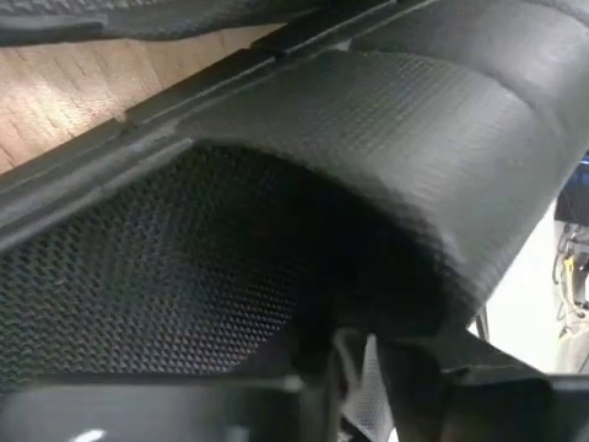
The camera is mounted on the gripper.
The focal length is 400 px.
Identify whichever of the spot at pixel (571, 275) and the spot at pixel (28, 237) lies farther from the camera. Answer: The spot at pixel (571, 275).
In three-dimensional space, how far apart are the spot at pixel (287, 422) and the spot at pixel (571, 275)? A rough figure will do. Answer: Roughly 4060 millimeters.
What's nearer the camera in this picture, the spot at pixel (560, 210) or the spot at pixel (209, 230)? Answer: The spot at pixel (209, 230).
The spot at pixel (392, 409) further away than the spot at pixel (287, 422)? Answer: Yep.
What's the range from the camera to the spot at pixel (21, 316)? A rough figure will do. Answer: Roughly 105 millimeters.
